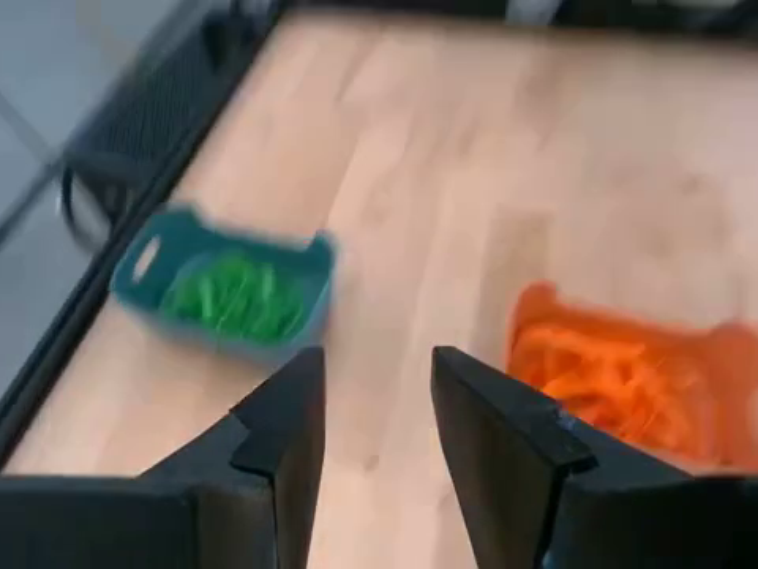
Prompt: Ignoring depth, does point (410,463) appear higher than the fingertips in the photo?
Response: no

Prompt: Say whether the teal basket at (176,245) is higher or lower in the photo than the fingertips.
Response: higher

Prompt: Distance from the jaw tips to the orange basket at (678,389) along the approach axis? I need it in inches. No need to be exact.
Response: 7

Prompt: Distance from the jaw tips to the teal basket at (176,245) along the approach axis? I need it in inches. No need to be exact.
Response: 12

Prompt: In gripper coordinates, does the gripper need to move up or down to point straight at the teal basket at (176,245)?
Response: down

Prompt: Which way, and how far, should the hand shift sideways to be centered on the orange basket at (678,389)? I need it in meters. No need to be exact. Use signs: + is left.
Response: -0.21

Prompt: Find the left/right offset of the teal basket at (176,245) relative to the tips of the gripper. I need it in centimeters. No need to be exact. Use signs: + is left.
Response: +14

